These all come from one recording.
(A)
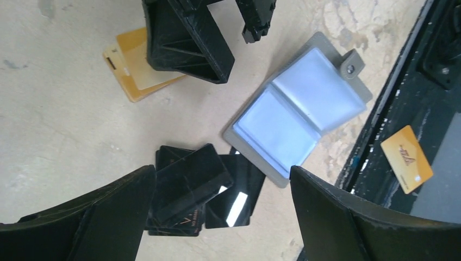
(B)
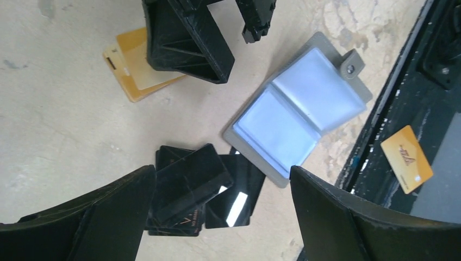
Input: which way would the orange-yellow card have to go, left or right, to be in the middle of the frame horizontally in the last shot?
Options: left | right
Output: left
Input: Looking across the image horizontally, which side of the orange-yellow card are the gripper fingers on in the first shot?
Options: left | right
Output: left
